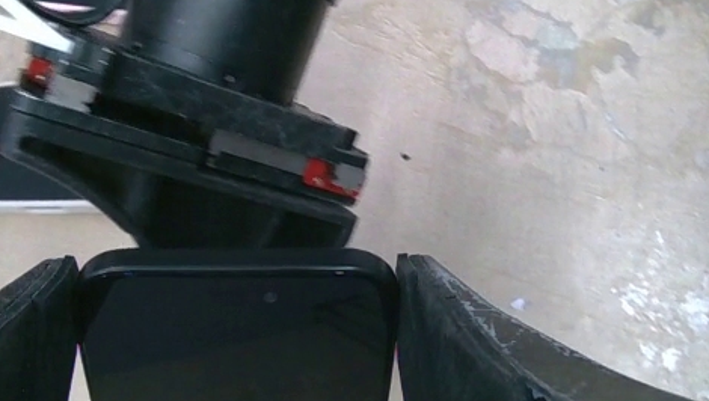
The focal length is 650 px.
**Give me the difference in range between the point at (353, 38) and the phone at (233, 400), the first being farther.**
About 19.5 cm.

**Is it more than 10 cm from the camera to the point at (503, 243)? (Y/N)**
Y.

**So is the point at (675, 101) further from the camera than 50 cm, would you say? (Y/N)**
N.

